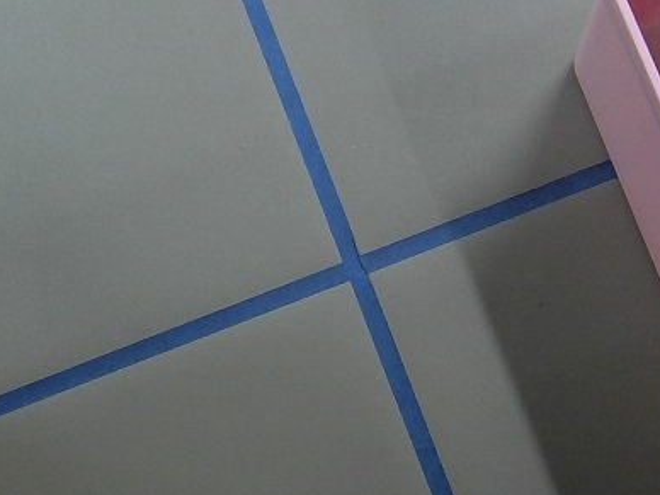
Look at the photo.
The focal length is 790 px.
What distance is the surface at (490, 329) from the camera at? Use cm. A rough figure will do. Answer: 39
Which one's nearer, the surface at (631, 114) or the surface at (383, 254)? Answer: surface at (631, 114)
What's the z-distance of the surface at (135, 395) from the camera? Use cm. A rough figure will do. Answer: 40
